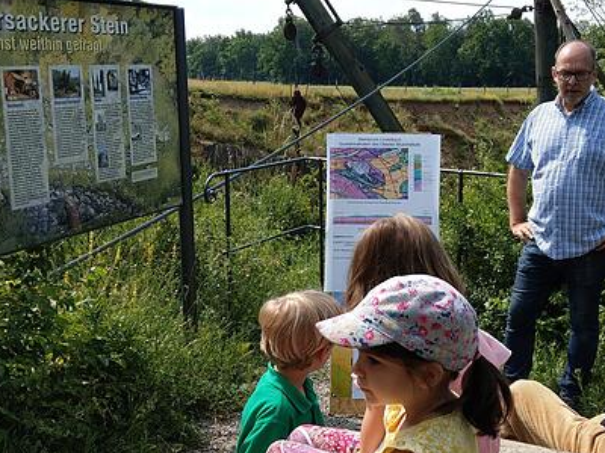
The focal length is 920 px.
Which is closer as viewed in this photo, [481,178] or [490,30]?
[481,178]

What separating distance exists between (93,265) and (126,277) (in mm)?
230

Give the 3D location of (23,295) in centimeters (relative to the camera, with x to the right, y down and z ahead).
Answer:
(-133, 33, 452)

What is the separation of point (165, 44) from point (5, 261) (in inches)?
64.7

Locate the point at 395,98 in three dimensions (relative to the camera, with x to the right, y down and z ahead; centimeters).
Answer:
(302, -414, 2957)

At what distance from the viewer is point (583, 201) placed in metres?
4.50

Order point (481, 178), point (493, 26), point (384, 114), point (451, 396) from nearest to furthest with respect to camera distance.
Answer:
1. point (451, 396)
2. point (481, 178)
3. point (384, 114)
4. point (493, 26)

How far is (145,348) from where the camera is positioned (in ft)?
16.5

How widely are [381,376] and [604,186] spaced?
114 inches

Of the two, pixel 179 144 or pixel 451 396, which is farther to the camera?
pixel 179 144

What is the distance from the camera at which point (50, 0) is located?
15.0 feet

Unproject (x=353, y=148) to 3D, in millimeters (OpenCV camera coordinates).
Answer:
(290, -443, 5210)

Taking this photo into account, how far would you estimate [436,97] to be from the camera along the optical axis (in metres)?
29.6

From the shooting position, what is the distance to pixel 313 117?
28.8 metres

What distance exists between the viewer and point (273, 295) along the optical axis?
651cm

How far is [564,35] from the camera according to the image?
6572 millimetres

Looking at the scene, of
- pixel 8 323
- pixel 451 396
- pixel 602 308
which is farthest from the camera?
pixel 602 308

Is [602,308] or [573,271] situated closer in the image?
[573,271]

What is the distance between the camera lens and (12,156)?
14.2 feet

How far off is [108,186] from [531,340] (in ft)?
7.95

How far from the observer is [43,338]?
443 cm

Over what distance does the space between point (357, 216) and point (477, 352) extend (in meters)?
3.17

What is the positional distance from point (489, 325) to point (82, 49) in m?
3.08
